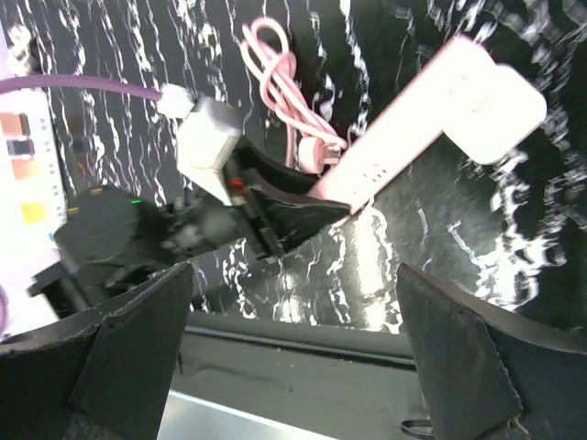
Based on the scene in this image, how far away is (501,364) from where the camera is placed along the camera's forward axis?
7.2cm

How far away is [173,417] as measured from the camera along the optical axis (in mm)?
672

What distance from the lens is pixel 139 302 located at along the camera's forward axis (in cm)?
9.9

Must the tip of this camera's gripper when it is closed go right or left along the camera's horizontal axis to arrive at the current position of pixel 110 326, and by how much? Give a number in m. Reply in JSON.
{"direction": "left", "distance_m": 0.042}

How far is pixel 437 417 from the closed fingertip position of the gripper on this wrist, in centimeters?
7.3

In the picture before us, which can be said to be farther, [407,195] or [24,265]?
[24,265]

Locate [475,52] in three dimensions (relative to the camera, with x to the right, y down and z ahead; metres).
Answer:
(0.131, -0.126, 0.261)

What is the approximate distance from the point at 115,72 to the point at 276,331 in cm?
47.0

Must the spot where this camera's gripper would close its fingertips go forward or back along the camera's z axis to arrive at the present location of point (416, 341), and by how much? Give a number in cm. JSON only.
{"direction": "back", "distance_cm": 2.7}

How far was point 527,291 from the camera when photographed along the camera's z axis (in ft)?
1.069

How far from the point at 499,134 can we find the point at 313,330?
31.5 centimetres

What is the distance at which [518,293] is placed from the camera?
1.084 feet

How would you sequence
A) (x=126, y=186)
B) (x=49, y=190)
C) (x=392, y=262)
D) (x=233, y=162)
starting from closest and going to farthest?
(x=233, y=162)
(x=392, y=262)
(x=126, y=186)
(x=49, y=190)

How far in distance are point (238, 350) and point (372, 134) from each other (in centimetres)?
38.7

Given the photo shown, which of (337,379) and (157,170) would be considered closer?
(337,379)

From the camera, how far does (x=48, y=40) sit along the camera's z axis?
2.088 feet

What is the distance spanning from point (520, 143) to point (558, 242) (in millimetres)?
91

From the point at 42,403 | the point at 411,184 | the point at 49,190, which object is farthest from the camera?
the point at 49,190

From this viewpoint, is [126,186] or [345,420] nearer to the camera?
[345,420]

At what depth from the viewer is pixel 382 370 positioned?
0.421 metres

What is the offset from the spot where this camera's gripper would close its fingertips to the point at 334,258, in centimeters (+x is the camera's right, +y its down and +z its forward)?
(4.5, 2.1, 27.5)

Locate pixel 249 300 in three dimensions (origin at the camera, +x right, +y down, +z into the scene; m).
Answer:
(-0.067, 0.108, 0.510)

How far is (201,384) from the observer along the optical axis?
0.603 m

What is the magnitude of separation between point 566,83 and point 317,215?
228 mm

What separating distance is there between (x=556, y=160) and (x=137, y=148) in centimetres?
54.9

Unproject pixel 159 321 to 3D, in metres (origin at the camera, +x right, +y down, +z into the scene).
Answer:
(-0.043, 0.031, 0.112)

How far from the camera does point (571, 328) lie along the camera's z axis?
0.314 m
